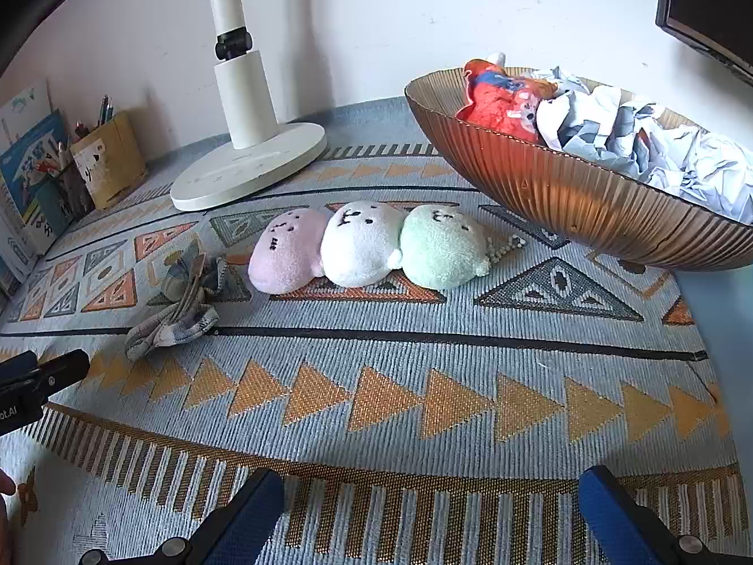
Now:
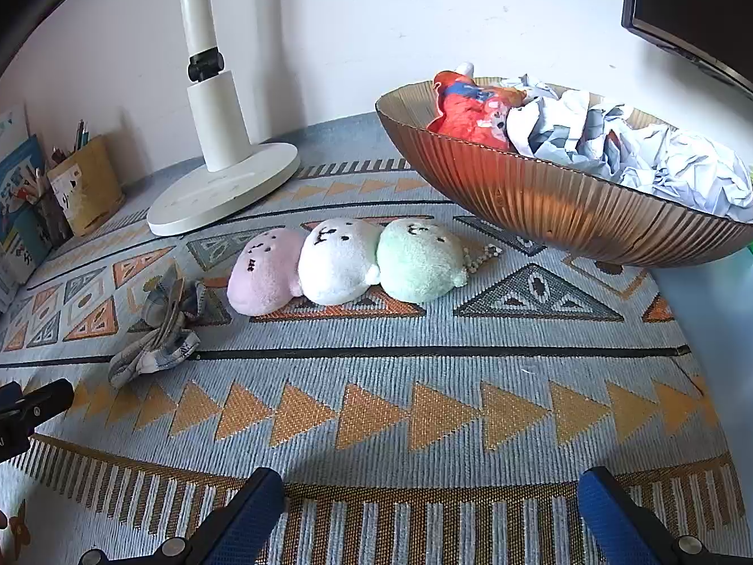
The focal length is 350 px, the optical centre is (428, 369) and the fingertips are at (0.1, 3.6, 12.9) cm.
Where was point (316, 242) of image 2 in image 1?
[339, 224]
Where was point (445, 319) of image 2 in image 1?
[465, 307]
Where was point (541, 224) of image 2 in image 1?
[566, 218]
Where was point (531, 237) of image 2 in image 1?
[555, 230]
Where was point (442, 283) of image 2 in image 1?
[464, 271]
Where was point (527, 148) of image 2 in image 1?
[556, 141]
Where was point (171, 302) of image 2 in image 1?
[191, 277]
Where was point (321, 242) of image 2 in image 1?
[344, 224]
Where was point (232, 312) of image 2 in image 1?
[252, 290]
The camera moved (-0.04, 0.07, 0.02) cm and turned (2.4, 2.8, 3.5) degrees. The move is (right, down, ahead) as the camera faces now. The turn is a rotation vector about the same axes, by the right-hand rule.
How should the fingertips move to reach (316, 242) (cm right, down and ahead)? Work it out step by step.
Same point in image 1: (339, 224)
Lens distortion: small
Corrected for the turn = (339, 224) rotated by (-2.4, -2.8, -3.5) degrees = (314, 245)
Shift in y = 245 - 242 = 3 px, too small to triangulate
Depth ≈ 14.4 cm
Right of the camera ≈ -5.0 cm
Down from the camera ≈ -5.7 cm
From the fingertips = (right, down, depth) - fingertips = (-5.0, -5.7, 14.4) - (0.1, 3.6, 12.9) = (-5.1, -9.3, 1.5) cm
If I closed now, would that point be between the fingertips? no
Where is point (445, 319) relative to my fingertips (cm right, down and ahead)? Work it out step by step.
Same point in image 1: (465, 307)
Lens distortion: small
Corrected for the turn = (465, 307) rotated by (-2.4, -2.8, -3.5) degrees = (444, 321)
Shift in y = 321 - 319 = 2 px, too small to triangulate
Depth ≈ 15.5 cm
Right of the camera = (x - centre x) * depth / focal length = (445 - 428) * 15.5 / 350 = 0.8 cm
Down from the camera = (y - centre y) * depth / focal length = (319 - 369) * 15.5 / 350 = -2.2 cm
From the fingertips = (right, down, depth) - fingertips = (0.8, -2.2, 15.5) - (0.1, 3.6, 12.9) = (0.7, -5.8, 2.6) cm
If I closed now, would that point be between the fingertips? no
